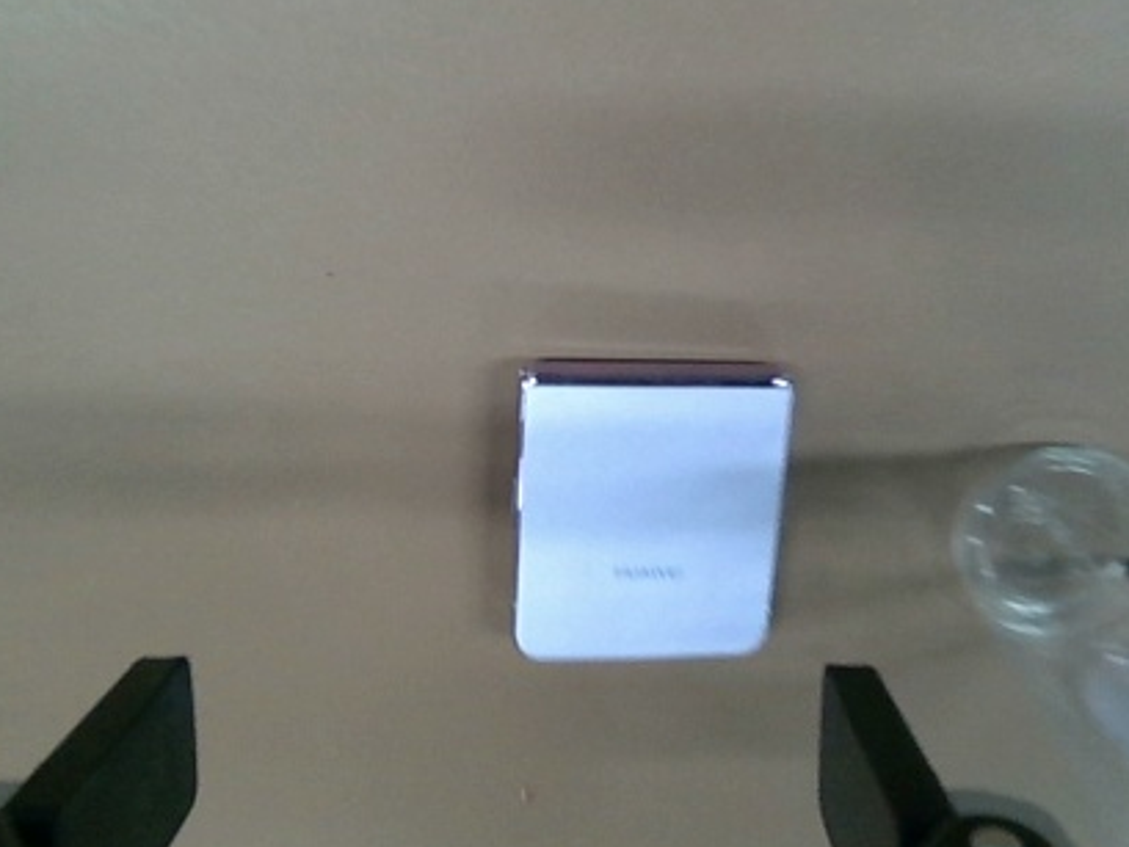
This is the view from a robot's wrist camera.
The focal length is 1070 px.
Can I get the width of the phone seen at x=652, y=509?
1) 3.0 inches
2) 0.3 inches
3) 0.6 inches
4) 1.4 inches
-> 1
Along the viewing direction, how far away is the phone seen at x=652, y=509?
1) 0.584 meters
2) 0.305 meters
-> 2
